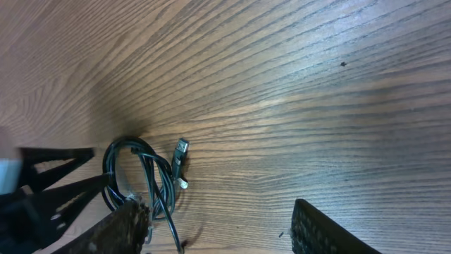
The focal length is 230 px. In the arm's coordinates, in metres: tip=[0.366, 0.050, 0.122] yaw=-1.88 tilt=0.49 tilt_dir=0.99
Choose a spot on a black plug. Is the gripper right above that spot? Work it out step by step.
Black plug: at (180, 152)
Spot straight below the gripper: (290, 126)
Offset right in the picture ~ -0.126 m
Offset up in the picture ~ -0.052 m
Picture right, in the arm's axes = (cos(yaw), sin(yaw)) = (cos(-1.88), sin(-1.88)) = (-0.304, -0.953)
Picture up, in the arm's axes = (-sin(yaw), cos(yaw)) = (0.953, -0.304)
Move = offset right * picture right + offset up * picture up = -0.126 * (-0.304, -0.953) + (-0.052) * (0.953, -0.304) = (-0.011, 0.136) m
Target = tip + move = (0.366, 0.050) + (-0.011, 0.136) = (0.355, 0.186) m
Length of the move = sqrt((-0.011)**2 + 0.136**2) = 0.136 m
Lined up (within 0.02 m)? 0.136 >= 0.02, so no
